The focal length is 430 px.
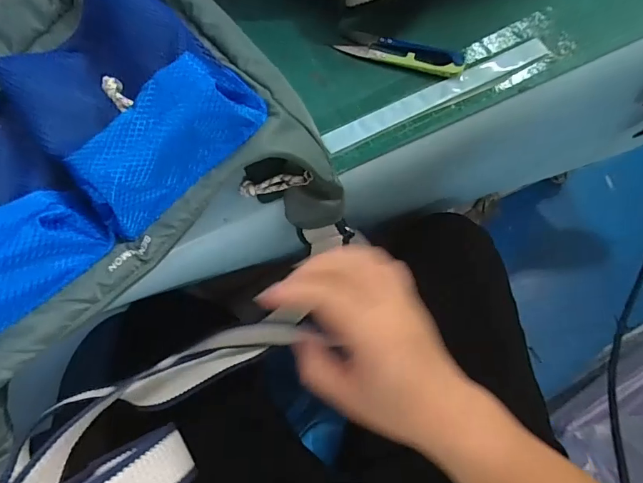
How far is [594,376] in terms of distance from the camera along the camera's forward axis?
87.6 centimetres

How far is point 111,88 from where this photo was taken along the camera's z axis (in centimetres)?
28.5

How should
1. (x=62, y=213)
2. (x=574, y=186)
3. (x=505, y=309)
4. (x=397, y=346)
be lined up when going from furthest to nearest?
1. (x=574, y=186)
2. (x=505, y=309)
3. (x=62, y=213)
4. (x=397, y=346)

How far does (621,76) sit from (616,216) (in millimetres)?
820

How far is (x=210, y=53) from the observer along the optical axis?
0.310 m

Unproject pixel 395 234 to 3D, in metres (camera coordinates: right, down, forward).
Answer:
(0.100, -0.009, 0.580)

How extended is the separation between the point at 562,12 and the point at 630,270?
93.9 centimetres

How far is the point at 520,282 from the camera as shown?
1143 mm

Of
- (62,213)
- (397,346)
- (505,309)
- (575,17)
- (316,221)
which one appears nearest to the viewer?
(397,346)

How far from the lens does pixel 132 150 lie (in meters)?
0.271

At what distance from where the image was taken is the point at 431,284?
0.544 meters

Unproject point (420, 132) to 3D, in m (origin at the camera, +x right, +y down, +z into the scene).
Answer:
(0.082, -0.090, 0.353)

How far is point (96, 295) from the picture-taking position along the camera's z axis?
0.283 metres

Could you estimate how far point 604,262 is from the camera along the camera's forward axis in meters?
0.986

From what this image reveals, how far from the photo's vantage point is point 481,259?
49.7cm

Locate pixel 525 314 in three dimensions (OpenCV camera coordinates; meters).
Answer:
(0.552, 0.198, 1.149)

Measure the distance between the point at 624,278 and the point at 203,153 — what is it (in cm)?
116.2

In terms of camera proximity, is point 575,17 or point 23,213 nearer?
point 23,213

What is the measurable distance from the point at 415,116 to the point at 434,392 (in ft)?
0.725

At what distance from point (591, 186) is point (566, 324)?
0.384 meters

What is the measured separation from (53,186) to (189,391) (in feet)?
0.710

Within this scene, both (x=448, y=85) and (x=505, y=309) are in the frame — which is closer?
(x=448, y=85)

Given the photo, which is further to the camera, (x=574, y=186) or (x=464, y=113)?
(x=574, y=186)
